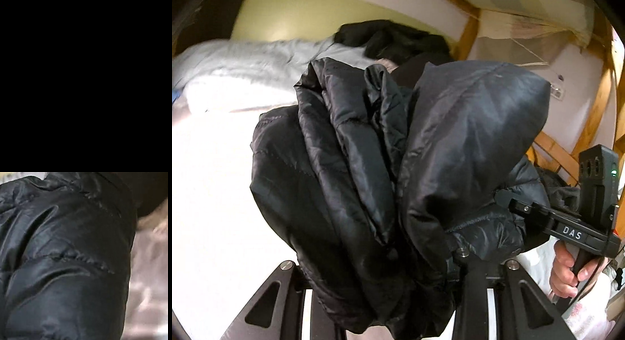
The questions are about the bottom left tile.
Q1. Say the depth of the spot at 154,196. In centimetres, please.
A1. Approx. 54.1 cm.

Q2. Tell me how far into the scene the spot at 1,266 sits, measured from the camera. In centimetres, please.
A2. Approx. 12.3 cm.

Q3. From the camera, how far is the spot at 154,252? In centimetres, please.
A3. Approx. 46.7 cm.

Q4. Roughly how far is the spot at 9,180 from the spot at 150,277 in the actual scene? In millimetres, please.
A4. Approx. 885 mm.

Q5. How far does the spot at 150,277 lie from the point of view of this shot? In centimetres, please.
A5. Approx. 37.6 cm.

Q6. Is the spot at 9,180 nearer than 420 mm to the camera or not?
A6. No.

